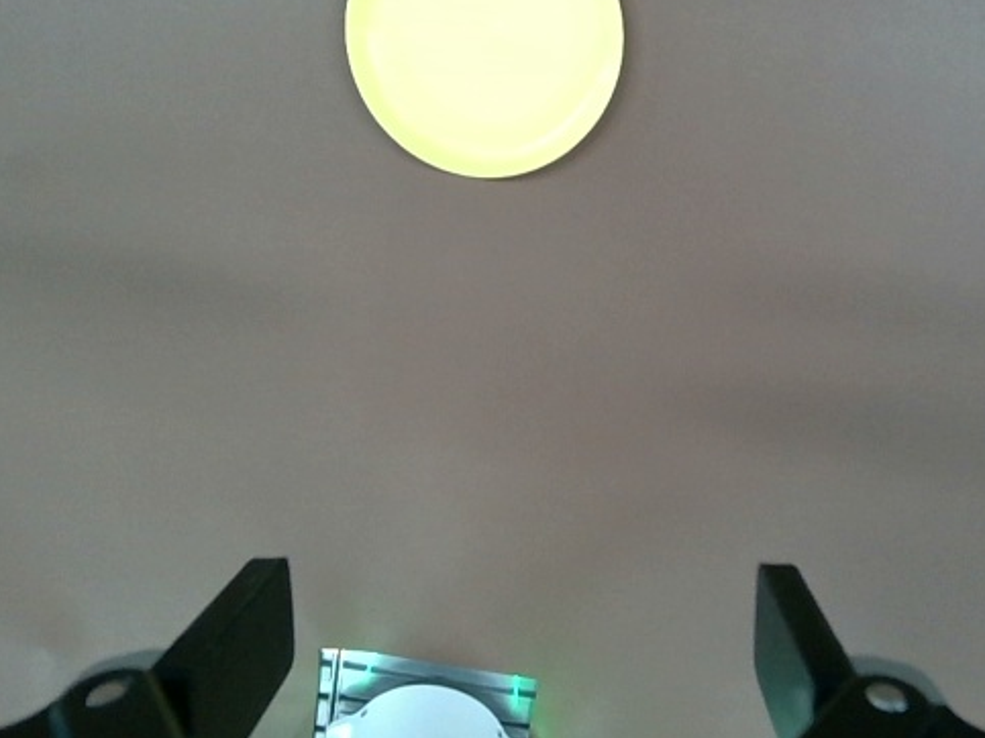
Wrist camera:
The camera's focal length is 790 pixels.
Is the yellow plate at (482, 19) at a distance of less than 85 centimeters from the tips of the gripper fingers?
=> Yep.
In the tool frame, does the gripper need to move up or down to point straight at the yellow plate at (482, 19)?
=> Up.
